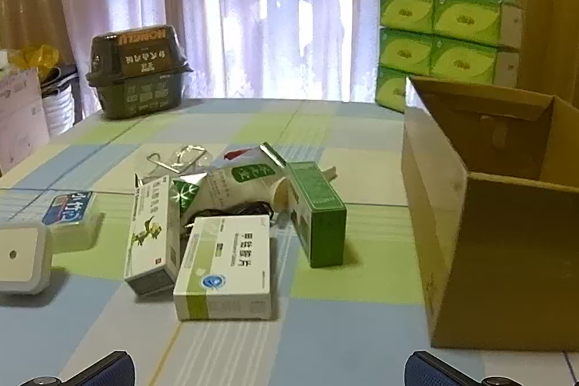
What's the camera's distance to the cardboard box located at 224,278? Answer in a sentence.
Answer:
The estimated depth of the cardboard box located at 224,278 from the camera is 315 millimetres.
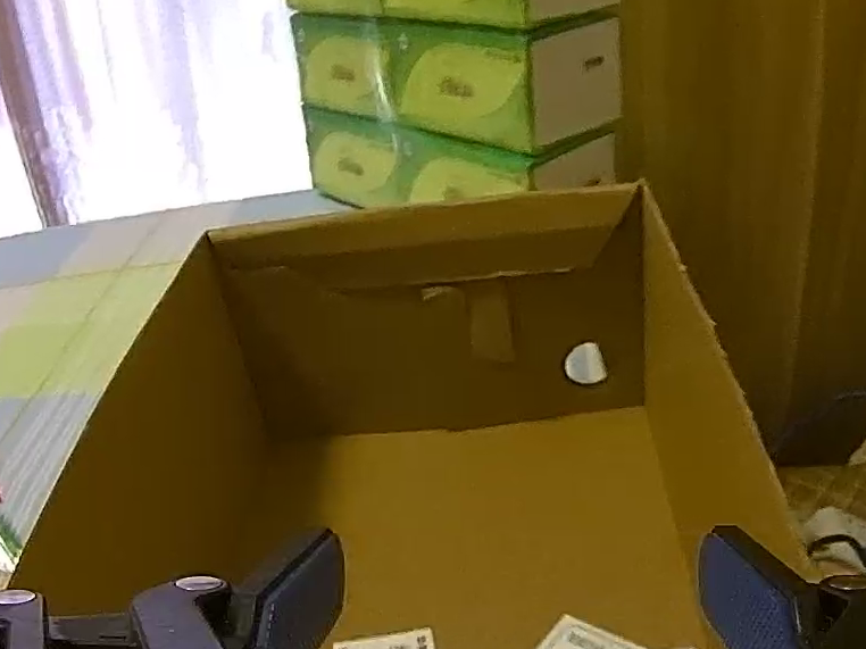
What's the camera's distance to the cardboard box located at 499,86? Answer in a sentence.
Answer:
The estimated depth of the cardboard box located at 499,86 from the camera is 515 millimetres.
